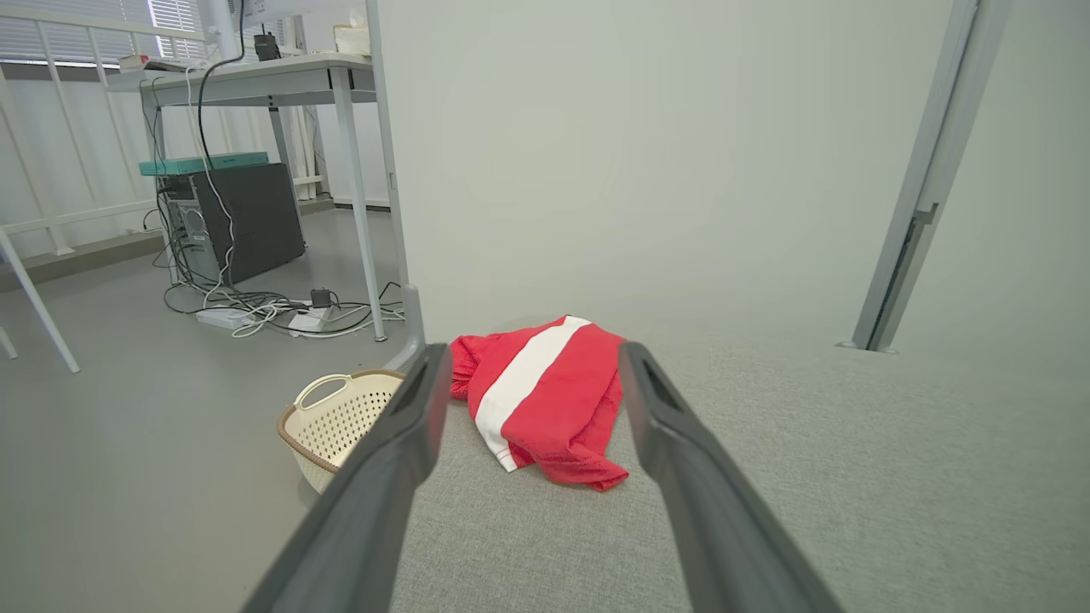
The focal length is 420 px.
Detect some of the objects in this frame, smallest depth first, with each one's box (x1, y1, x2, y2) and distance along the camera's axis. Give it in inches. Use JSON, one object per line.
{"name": "red and white cloth", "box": [451, 316, 628, 491], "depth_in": 13.5}
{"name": "beige plastic basket", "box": [278, 370, 404, 493], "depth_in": 31.1}
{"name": "white desk", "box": [107, 54, 407, 305], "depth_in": 41.3}
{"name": "white power strip", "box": [289, 306, 338, 337], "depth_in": 55.9}
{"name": "white power strip", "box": [196, 308, 256, 330], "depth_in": 56.6}
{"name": "teal box", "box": [139, 152, 268, 176], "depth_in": 60.7}
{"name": "black computer tower", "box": [159, 163, 305, 285], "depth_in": 75.0}

